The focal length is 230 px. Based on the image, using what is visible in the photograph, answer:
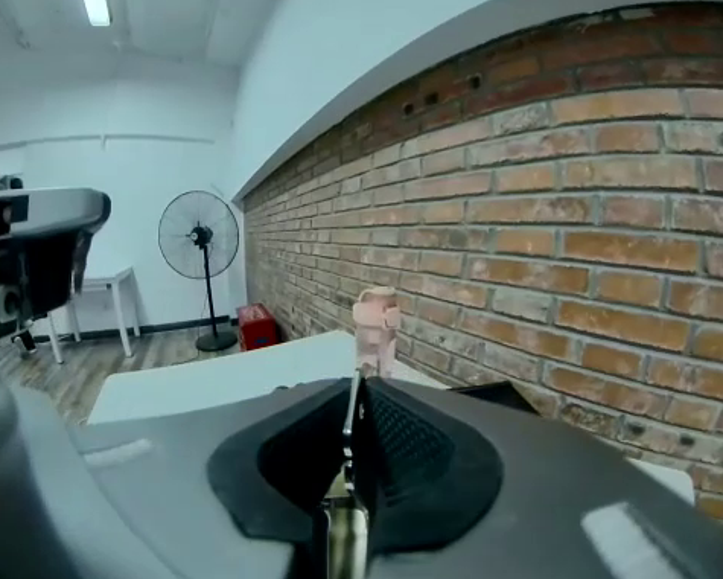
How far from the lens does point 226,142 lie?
2.179 meters

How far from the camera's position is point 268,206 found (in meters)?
1.557

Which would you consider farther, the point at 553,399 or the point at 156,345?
the point at 156,345

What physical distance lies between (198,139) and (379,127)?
2.672m

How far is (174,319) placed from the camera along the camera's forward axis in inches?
89.87

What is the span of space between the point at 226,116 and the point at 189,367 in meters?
3.033

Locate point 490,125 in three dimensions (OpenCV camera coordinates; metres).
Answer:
(0.268, -0.329, 0.367)

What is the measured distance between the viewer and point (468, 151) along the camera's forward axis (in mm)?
420

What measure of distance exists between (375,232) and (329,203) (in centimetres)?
31.0

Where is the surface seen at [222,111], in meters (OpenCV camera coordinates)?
(-1.678, -2.084, 2.042)

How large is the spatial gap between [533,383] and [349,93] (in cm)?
83.9

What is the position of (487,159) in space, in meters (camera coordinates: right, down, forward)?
(0.260, -0.260, 0.391)

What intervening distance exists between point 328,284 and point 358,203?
0.372m

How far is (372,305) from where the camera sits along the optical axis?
40.7 centimetres

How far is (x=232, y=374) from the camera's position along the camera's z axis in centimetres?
44.6

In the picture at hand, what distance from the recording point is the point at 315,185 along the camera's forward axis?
3.157 feet

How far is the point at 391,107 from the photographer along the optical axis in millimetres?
556

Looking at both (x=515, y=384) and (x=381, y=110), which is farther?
(x=381, y=110)

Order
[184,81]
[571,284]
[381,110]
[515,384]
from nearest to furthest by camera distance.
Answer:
[571,284], [515,384], [381,110], [184,81]

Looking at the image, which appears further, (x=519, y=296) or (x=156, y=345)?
(x=156, y=345)

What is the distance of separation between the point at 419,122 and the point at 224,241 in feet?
6.980

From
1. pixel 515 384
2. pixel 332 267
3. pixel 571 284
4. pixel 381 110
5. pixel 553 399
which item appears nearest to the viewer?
pixel 571 284

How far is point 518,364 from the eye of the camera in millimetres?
407
